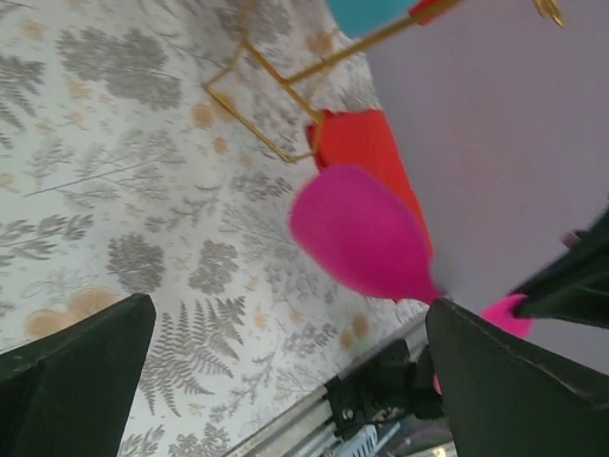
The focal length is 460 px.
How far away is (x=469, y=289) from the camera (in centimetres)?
88.0

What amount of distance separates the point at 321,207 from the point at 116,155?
0.743 feet

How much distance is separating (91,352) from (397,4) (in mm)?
410

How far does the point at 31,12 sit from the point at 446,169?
678 millimetres

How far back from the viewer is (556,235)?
2.515ft

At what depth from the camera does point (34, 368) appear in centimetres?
8.3

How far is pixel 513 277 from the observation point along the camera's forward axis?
827 millimetres

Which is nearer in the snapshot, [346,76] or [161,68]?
[161,68]

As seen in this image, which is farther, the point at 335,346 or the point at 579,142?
the point at 579,142

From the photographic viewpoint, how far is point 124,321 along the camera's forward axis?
0.12m

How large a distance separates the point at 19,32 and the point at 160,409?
358 millimetres

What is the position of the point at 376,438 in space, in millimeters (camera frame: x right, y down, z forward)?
(101, 297, 639)

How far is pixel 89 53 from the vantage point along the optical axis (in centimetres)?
44.3

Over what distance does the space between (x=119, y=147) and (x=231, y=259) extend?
167 millimetres

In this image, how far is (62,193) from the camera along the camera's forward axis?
1.293 ft

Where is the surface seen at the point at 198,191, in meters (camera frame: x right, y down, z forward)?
(-0.116, -0.041, 0.505)

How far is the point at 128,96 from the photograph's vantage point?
46.5 centimetres

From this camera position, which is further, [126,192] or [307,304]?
[307,304]

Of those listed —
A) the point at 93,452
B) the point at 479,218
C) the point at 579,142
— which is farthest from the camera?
the point at 479,218

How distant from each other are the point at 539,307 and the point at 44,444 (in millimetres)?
244

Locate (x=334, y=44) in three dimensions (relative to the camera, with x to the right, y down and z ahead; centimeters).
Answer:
(5.0, -30.7, 77.7)

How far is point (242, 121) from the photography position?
57.6 cm

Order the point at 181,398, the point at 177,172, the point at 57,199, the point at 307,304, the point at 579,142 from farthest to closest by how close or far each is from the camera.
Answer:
the point at 579,142, the point at 307,304, the point at 177,172, the point at 181,398, the point at 57,199
